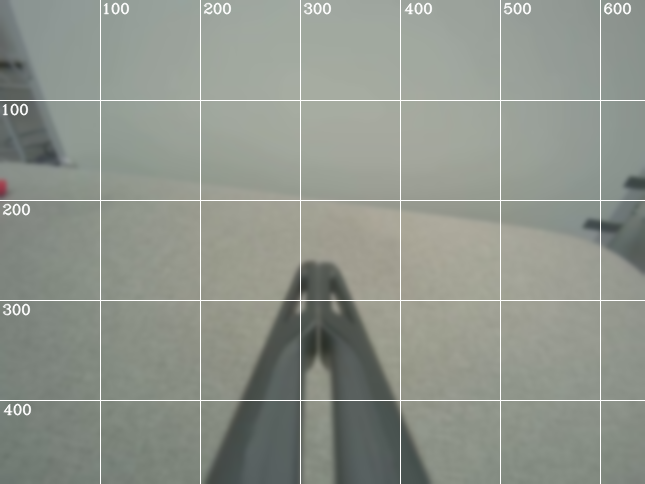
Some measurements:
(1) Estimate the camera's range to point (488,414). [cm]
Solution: 23.1 centimeters.
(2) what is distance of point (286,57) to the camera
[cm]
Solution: 55.2 centimeters.
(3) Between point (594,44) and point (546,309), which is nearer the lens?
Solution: Point (546,309).
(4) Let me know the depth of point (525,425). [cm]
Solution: 22.8 centimeters.
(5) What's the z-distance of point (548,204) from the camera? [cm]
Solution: 63.3 centimeters.
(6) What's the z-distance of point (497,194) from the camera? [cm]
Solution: 63.6 centimeters.
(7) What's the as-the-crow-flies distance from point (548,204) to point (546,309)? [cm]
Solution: 40.1 centimeters.
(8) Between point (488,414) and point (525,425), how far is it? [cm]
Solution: 2.5 centimeters.
